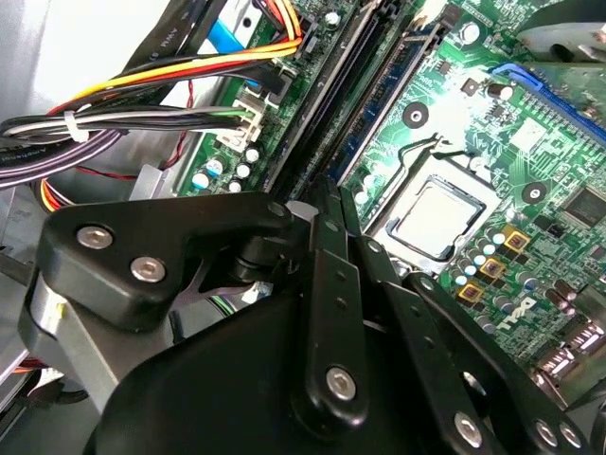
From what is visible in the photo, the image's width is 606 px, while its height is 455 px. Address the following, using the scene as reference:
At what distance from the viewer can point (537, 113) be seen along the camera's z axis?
0.172m

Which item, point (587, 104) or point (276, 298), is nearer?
point (276, 298)

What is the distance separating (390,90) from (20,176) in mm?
141

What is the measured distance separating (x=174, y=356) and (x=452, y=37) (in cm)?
16.3

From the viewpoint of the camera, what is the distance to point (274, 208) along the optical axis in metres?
0.120

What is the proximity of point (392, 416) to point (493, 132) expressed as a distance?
150mm

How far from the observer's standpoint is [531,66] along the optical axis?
5.68 inches

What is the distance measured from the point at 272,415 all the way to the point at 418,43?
140 millimetres

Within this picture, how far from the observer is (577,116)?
0.530 feet

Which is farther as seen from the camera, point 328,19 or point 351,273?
point 328,19

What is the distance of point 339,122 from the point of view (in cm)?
16.9

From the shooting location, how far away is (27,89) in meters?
0.184

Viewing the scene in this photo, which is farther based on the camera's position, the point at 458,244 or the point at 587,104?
the point at 458,244

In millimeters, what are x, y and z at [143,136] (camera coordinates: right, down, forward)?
(-82, -45, 192)

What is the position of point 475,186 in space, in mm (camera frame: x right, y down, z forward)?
(84, -18, 181)

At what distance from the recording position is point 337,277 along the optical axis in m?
0.096

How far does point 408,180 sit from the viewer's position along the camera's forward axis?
182mm

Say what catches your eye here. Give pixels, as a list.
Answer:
- cables [180, 75]
